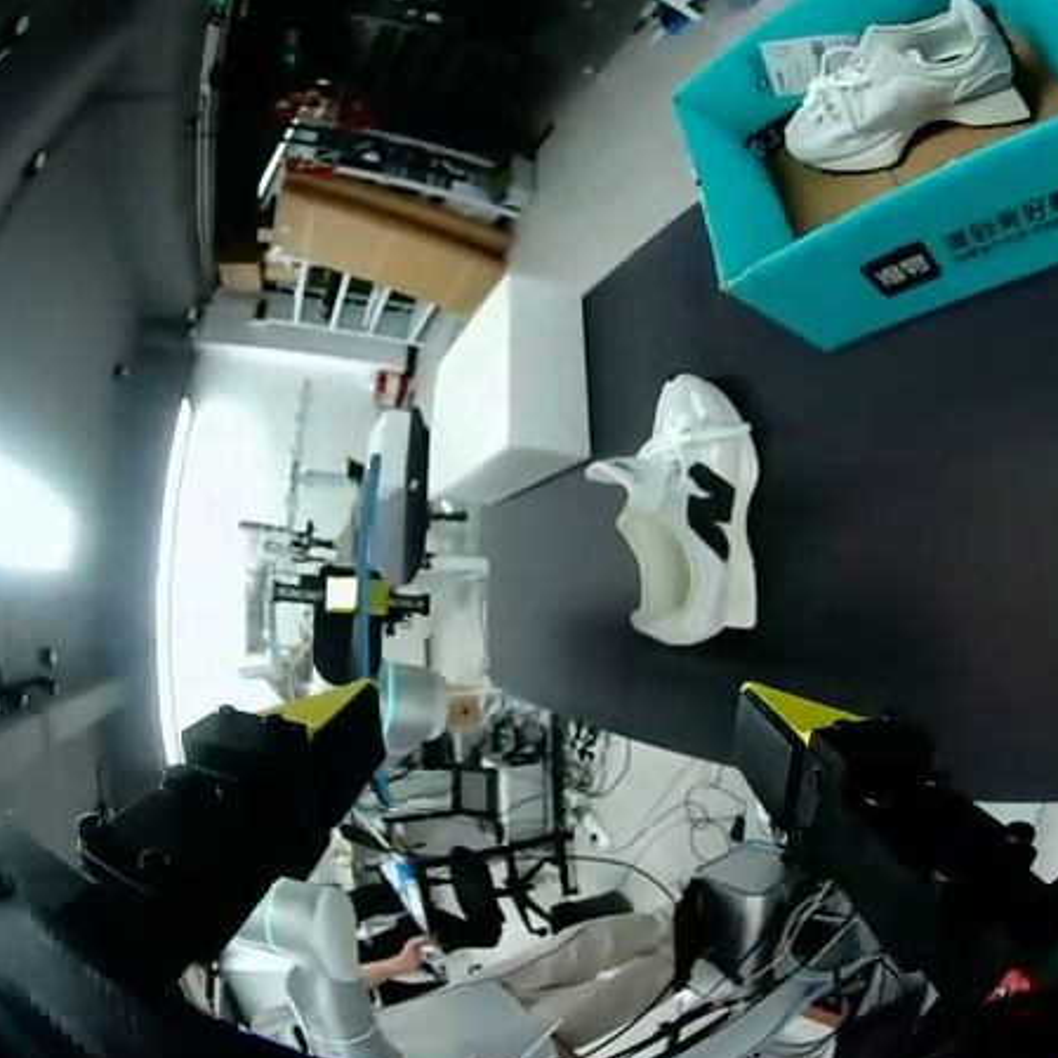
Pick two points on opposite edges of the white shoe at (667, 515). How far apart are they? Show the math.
True span ≈ 14.1 cm
Endpoints: (621, 530), (752, 490)
Apparent span = sqrt((752 - 621)^2 + (530 - 490)^2) = 137 px
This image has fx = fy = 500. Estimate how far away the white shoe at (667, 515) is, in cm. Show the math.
Distance = focal length * true span / apparent span = 500 * 14.1 / 137 = 51.5 cm
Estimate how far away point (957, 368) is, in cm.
29.9
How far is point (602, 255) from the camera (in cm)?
217.3
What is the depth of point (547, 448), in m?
0.714
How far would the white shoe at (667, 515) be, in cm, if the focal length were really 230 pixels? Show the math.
Distance = focal length * true span / apparent span = 230 * 14.1 / 137 = 23.7 cm
